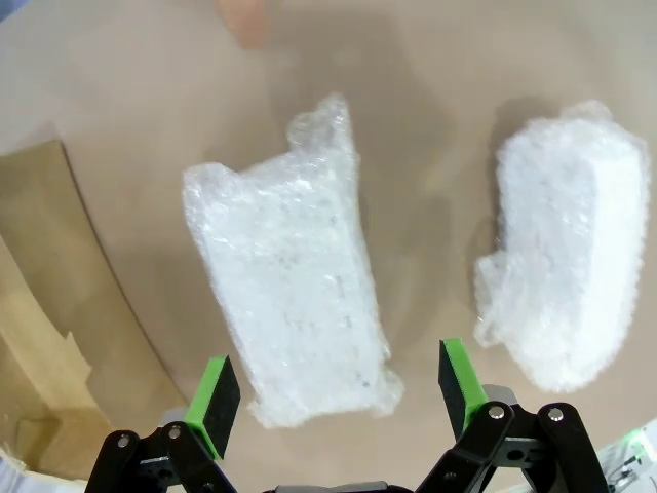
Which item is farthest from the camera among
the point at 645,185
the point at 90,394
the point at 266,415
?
the point at 266,415

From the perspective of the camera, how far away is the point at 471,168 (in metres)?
0.216

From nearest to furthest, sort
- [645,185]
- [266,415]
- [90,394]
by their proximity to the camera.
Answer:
[645,185], [90,394], [266,415]

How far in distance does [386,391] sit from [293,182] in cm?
13.7

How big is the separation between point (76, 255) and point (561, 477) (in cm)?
26.2

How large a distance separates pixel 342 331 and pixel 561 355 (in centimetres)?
12.4

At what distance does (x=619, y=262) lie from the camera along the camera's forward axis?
0.152 meters

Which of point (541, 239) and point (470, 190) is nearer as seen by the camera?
point (541, 239)

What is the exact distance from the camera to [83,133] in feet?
0.648

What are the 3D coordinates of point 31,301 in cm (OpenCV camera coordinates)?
(-25.6, 4.1, 24.2)

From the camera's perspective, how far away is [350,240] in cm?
17.5

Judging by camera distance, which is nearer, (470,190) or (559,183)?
(559,183)

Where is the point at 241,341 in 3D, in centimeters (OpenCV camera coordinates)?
(-4.9, 4.8, 19.3)

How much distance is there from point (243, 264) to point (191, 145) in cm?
8.6

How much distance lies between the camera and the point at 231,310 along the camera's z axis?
18.6 cm

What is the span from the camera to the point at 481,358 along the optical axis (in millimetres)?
272

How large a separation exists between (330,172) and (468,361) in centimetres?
9.8

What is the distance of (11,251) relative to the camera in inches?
5.65

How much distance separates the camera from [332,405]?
0.704 feet

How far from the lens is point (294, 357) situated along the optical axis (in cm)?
19.9

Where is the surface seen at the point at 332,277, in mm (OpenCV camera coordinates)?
(0, 12, 182)

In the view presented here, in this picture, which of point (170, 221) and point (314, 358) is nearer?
point (314, 358)

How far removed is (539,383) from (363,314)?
0.116 meters
